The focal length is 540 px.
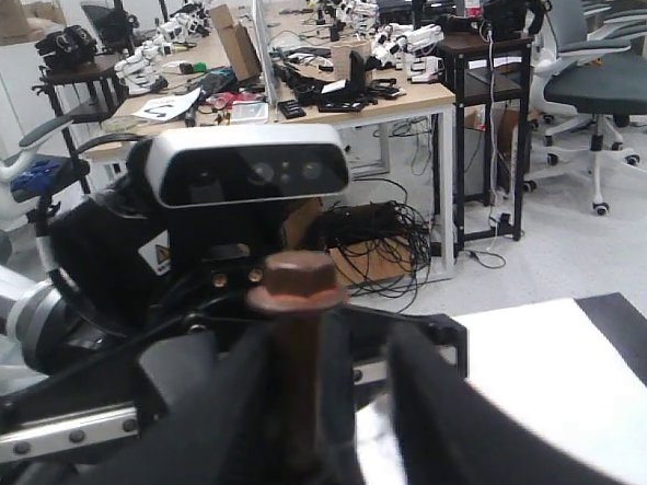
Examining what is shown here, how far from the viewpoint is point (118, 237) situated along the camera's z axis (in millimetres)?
236

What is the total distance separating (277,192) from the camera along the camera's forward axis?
0.205 m

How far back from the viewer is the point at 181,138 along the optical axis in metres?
0.190

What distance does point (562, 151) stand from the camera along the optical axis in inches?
110.94

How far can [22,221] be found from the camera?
2.546 meters

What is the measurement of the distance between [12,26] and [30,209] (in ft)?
5.685

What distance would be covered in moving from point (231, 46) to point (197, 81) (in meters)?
0.229

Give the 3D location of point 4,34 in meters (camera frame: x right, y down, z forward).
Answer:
(-2.018, -1.320, 3.397)

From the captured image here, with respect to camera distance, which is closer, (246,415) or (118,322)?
(246,415)

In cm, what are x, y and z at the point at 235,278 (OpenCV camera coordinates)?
(-3.2, 1.3, 20.1)

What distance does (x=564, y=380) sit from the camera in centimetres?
67.6

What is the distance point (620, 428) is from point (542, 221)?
6.293 feet

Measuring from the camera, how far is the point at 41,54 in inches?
89.39

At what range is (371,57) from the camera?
1.861 metres

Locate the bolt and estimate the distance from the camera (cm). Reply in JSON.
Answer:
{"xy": [297, 303], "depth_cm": 10.6}

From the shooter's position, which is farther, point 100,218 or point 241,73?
point 241,73

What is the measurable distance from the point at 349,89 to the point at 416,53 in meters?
0.310

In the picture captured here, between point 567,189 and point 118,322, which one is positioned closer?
point 118,322
